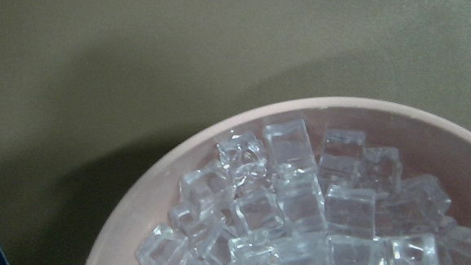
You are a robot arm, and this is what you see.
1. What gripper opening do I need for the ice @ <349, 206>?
2.4 cm
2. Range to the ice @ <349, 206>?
19.0 cm
